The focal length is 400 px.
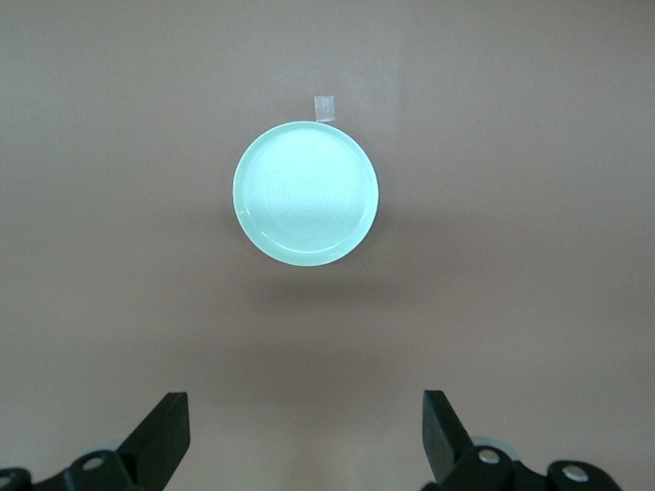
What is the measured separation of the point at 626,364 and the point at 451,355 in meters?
0.258

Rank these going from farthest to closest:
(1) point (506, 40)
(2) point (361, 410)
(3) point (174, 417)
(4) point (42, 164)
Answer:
(2) point (361, 410), (4) point (42, 164), (1) point (506, 40), (3) point (174, 417)

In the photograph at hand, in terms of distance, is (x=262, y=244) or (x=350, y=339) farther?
(x=350, y=339)

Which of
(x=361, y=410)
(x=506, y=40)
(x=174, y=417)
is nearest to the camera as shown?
(x=174, y=417)

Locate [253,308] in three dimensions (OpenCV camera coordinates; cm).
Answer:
(-10.9, 8.2, 55.9)

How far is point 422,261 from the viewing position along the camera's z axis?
53.9 centimetres

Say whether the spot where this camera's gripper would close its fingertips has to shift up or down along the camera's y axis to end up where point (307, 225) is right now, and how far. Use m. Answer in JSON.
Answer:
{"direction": "up", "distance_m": 0.095}

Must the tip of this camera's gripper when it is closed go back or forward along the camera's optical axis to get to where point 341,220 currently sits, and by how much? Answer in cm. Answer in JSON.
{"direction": "forward", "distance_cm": 36.1}

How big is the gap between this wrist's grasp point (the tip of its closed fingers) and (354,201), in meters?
0.377

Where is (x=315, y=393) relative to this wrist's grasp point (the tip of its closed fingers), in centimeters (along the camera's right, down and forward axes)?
(-1.2, 15.2, 42.8)

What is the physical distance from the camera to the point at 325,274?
21.48 inches

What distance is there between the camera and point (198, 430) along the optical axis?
0.612 m

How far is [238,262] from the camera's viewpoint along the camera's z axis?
21.36 inches

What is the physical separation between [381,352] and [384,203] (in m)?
0.217

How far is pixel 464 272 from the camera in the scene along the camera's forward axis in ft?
1.781

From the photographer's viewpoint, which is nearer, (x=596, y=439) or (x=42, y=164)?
(x=42, y=164)

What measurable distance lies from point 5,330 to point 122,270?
8.10 inches

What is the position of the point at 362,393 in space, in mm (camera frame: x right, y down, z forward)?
(48, 214, 591)

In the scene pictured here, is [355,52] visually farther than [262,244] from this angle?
No

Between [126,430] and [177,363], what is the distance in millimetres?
149

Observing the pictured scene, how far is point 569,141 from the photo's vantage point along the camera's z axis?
495mm

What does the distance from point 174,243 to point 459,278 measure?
1.283 ft

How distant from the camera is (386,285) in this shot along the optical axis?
549mm

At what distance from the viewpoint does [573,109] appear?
485 mm

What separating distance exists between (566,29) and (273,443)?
27.12 inches

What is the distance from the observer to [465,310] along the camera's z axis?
0.556 metres

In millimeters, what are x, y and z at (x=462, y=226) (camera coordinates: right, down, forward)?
(174, -31, 526)
